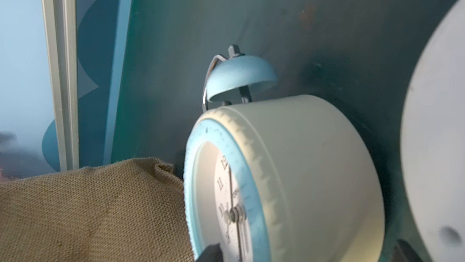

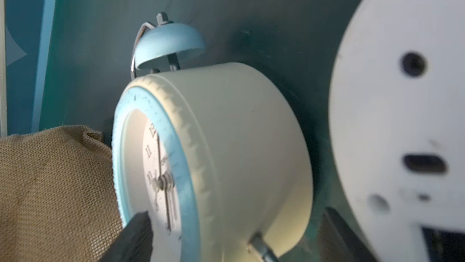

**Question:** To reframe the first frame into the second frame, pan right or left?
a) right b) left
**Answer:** a

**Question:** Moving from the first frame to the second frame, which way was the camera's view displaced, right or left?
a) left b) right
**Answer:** b

